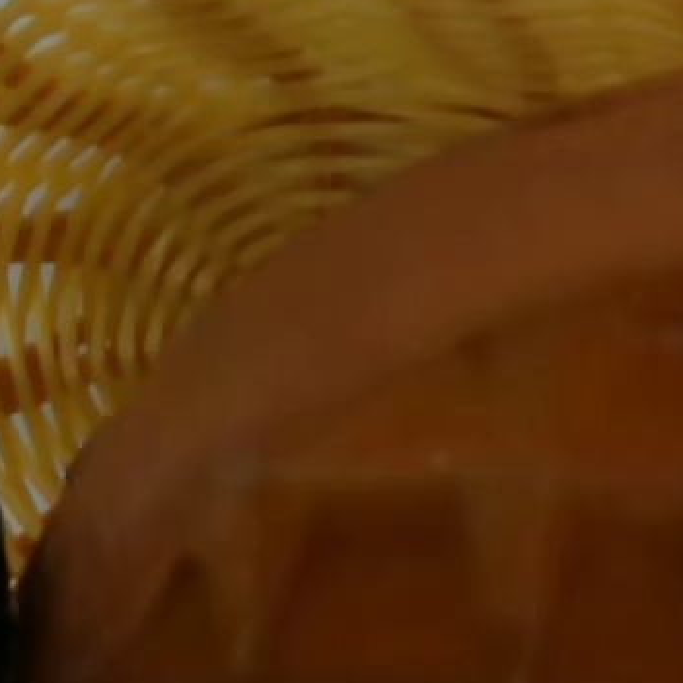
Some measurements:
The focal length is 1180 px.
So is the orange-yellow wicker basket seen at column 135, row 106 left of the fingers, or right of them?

left

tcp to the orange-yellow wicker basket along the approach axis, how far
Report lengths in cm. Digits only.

3.9

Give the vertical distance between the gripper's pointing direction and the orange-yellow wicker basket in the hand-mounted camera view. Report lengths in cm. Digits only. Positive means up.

3.7

